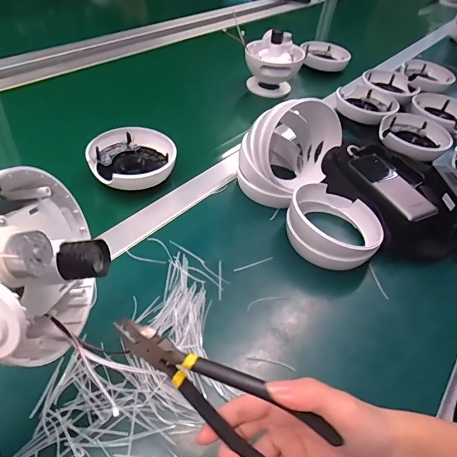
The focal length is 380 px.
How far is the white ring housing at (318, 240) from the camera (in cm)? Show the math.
Edges: (285, 226), (382, 227)
True size ≈ 11.9 cm
Size in pixels = √((382 − 285)² + (227 − 226)²) = 97 px
Distance from the camera = focal length × true size / size in pixels = 380 × 11.9 / 97 = 46.6 cm
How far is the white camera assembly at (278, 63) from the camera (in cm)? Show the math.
Edges: (274, 29), (274, 98)
True size ≈ 14.0 cm
Size in pixels = 98 − 29 = 69 px
Distance from the camera = focal length × true size / size in pixels = 380 × 14.0 / 69 = 77.1 cm
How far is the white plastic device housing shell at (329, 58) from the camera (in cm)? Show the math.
Edges: (300, 47), (351, 54)
True size ≈ 11.8 cm
Size in pixels = √((351 − 300)² + (54 − 47)²) = 51 px
Distance from the camera = focal length × true size / size in pixels = 380 × 11.8 / 51 = 87.9 cm
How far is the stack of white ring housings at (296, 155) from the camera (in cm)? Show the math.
Edges: (286, 100), (286, 208)
True size ≈ 14.4 cm
Size in pixels = 208 − 100 = 108 px
Distance from the camera = focal length × true size / size in pixels = 380 × 14.4 / 108 = 50.7 cm
